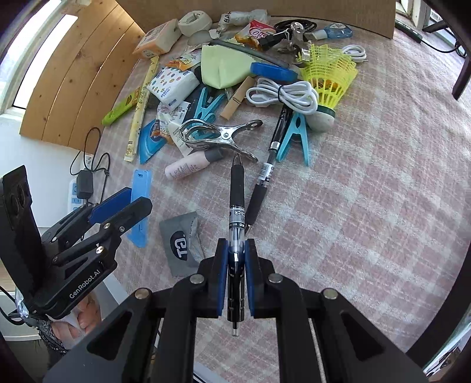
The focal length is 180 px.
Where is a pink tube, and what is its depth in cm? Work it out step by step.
Pixel: (188, 166)
Opposite edges: (190, 154), (199, 171)
Span in pixels = √((199 - 190)² + (171 - 154)²) = 19 px
True span ≈ 2.2 cm
Depth = focal length · true span / span in pixels = 180 · 2.2 / 19 = 20.8 cm
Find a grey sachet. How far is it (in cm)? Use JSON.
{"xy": [181, 243], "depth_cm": 20.9}
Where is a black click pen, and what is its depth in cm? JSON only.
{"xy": [237, 206], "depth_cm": 12.2}
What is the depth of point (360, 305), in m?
0.117
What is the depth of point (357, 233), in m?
0.129
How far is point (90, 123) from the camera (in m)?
0.348
